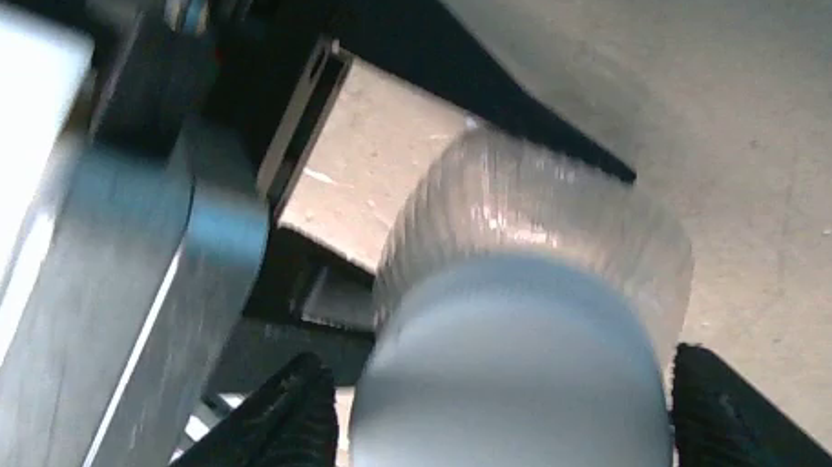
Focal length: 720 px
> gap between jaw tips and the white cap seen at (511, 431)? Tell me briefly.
Estimated at 1.3 centimeters.
